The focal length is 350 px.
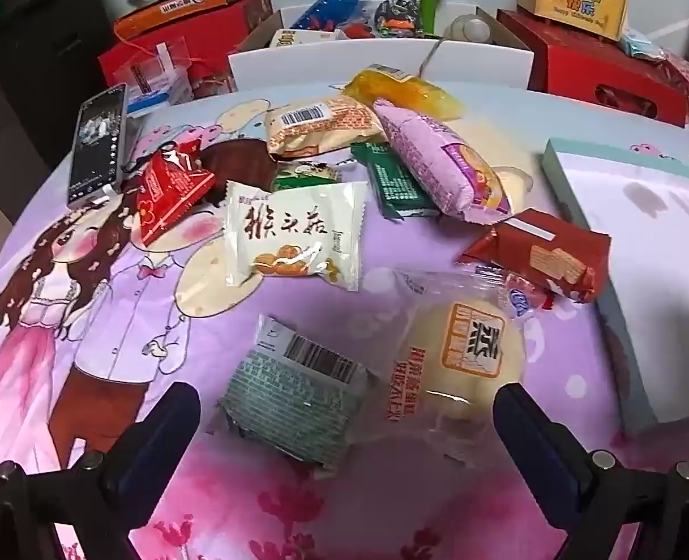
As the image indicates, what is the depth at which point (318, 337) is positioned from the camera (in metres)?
0.188

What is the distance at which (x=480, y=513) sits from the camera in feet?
0.415

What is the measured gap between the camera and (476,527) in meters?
0.123

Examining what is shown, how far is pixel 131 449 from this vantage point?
6.2 centimetres

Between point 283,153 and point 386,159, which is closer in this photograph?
point 386,159

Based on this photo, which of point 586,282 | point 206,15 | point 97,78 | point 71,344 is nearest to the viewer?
point 586,282

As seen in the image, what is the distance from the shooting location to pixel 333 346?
184 mm

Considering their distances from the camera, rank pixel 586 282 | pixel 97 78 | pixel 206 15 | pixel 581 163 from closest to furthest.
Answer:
1. pixel 586 282
2. pixel 581 163
3. pixel 206 15
4. pixel 97 78

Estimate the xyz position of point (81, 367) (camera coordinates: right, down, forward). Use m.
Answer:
(-0.184, 0.060, 0.187)

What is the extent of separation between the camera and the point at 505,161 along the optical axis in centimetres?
26.1

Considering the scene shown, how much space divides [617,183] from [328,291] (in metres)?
0.282

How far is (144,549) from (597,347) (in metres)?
0.283

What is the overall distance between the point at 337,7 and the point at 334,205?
539mm

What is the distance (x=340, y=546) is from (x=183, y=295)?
17.3 cm

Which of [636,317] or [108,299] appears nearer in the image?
[636,317]

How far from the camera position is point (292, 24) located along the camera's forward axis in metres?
0.581

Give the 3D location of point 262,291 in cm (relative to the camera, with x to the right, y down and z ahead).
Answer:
(-4.9, 0.7, 20.6)

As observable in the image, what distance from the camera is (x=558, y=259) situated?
0.150m

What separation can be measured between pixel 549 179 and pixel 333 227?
0.607 ft

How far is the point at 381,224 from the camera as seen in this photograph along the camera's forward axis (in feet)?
0.755

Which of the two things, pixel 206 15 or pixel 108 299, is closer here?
pixel 108 299

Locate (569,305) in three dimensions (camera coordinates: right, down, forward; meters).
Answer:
(0.138, 0.015, 0.182)

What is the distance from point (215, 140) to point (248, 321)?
0.216m
